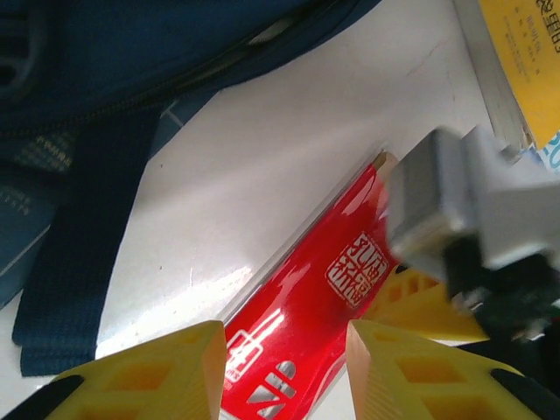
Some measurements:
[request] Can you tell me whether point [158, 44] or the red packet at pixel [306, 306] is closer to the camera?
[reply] point [158, 44]
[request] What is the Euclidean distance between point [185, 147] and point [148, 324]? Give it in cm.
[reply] 8.1
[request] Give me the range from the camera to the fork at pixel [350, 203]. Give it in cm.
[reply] Fork not found
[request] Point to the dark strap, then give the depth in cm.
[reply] [79, 262], 12.6cm
